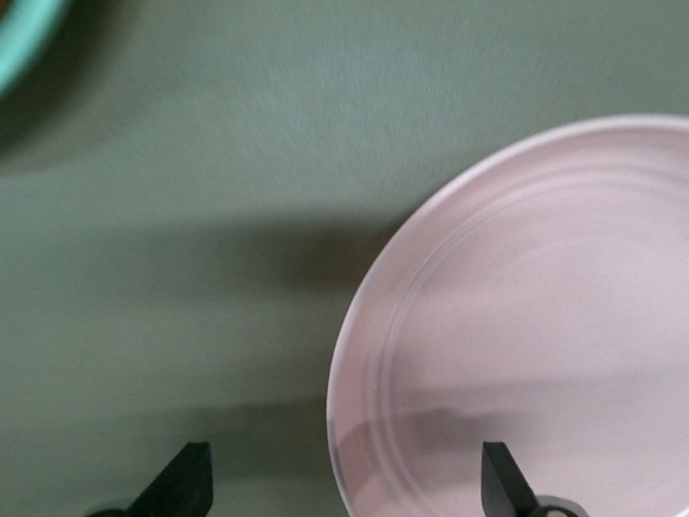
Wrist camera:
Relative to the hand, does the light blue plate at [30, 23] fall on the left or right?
To grasp the light blue plate at [30, 23], the jaws have to slide left.
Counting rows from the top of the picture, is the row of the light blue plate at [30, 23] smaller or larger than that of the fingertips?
The row number is smaller for the light blue plate at [30, 23].
